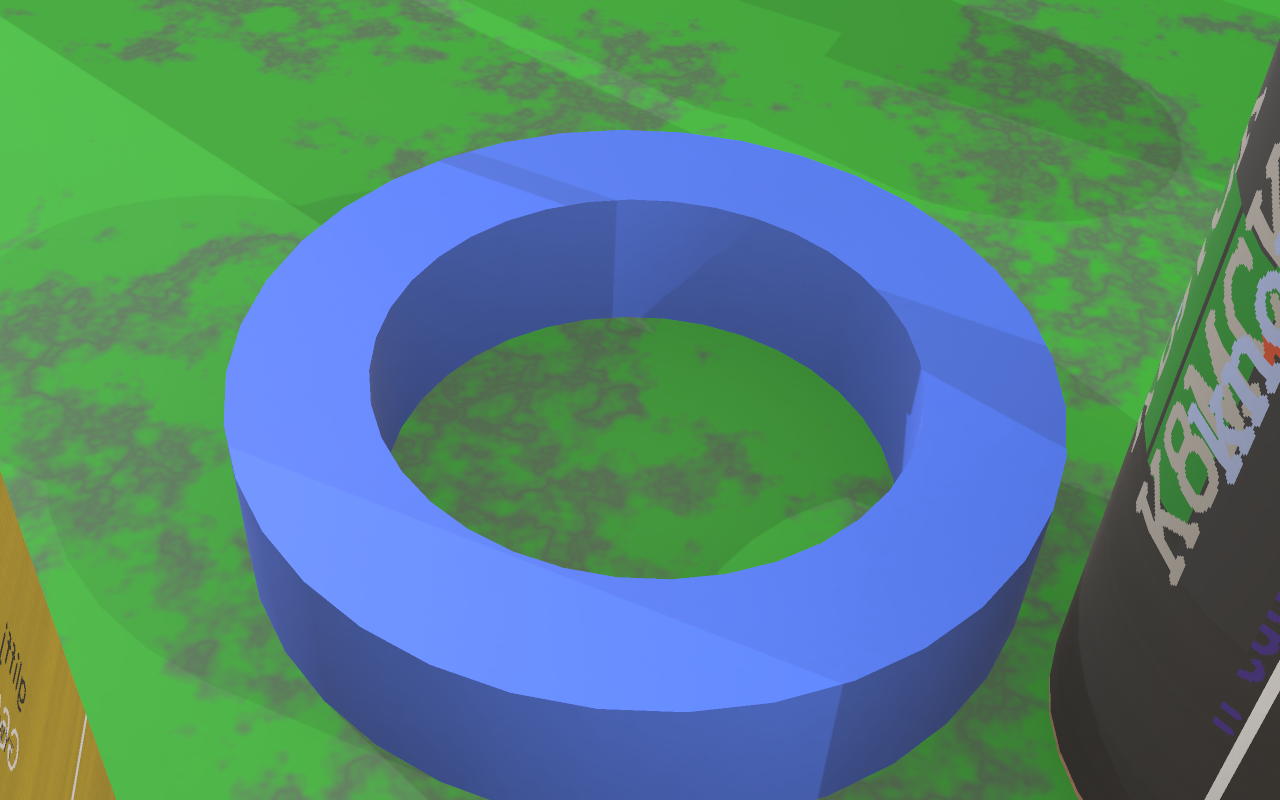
- Estimate, in the real 3D scene, the distance from point (1037, 485) to point (743, 639). (in mm)
- 47 mm
- Estimate, in the real 3D scene, the distance from point (365, 378) to point (1128, 466). (in mm)
- 99 mm
- Estimate, in the real 3D scene, the distance from point (1024, 537) to point (427, 217). (in mm)
- 101 mm
- Camera-to-point (1111, 540) range? (in mm)
- 177 mm
- How far from the camera would you say point (1128, 466) is? (in mm)
- 174 mm
